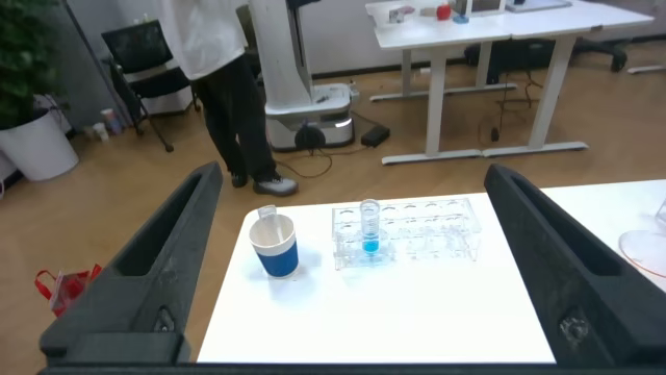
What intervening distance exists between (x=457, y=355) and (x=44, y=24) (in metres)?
3.064

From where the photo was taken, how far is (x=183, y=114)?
3.074 metres

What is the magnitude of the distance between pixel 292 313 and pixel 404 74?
2.499 metres

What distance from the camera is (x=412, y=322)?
0.488 m

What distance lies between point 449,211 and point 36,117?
115.65 inches

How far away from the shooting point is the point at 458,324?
477 millimetres

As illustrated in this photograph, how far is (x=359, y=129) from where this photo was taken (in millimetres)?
2434

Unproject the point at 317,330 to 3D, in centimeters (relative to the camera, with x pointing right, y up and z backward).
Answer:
(-1.4, -21.2, -49.4)

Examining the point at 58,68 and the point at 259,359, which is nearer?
the point at 259,359

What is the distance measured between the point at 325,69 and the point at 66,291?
9.291 feet

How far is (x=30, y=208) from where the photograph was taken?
2147 millimetres

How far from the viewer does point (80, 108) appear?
284.8cm

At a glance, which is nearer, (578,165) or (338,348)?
(338,348)

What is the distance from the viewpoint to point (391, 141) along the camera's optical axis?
2.252 m

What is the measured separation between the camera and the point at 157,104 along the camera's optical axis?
3.009 metres

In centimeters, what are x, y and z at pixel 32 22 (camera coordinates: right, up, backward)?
(-189.7, 105.5, -214.6)

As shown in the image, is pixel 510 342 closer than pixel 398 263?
Yes
